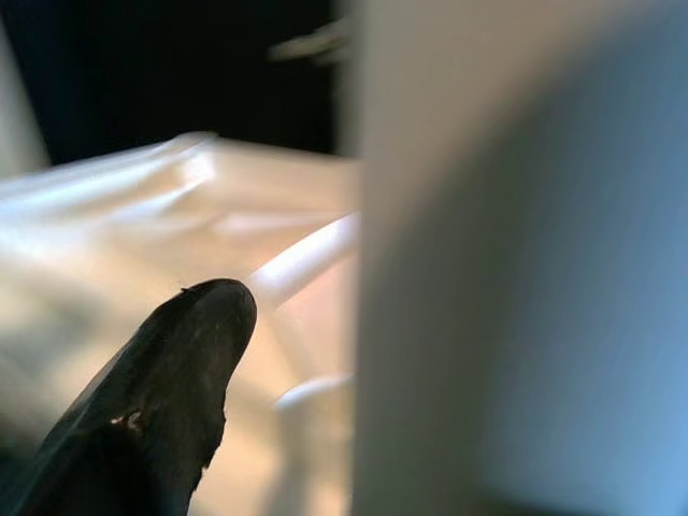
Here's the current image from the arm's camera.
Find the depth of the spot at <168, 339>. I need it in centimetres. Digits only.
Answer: 6.8
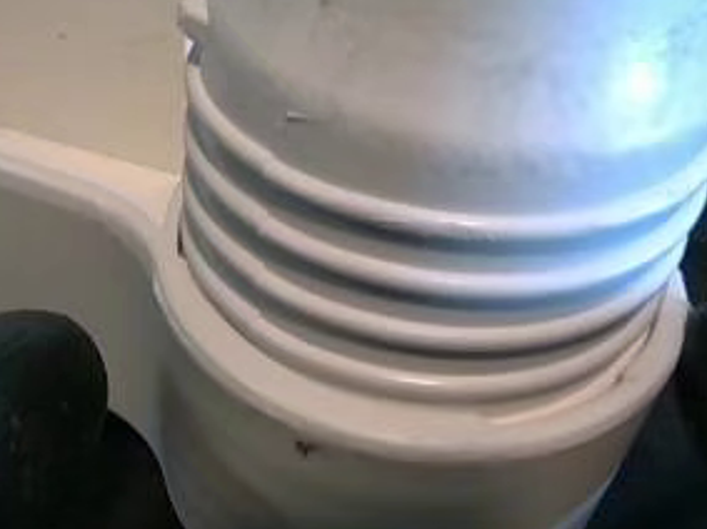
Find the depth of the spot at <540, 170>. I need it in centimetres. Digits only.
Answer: 7.0
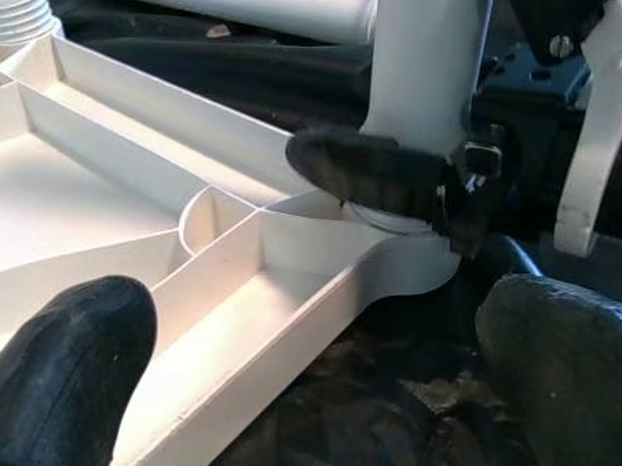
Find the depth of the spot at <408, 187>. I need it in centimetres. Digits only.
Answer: 18.1
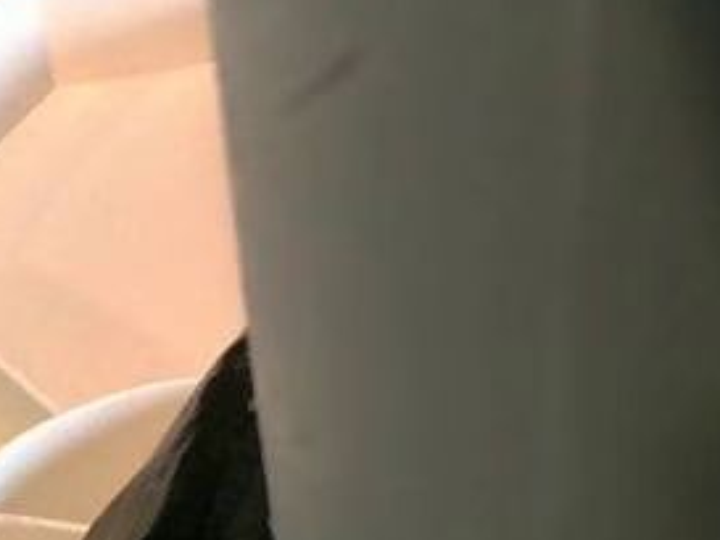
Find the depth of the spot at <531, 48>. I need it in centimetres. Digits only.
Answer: 4.5
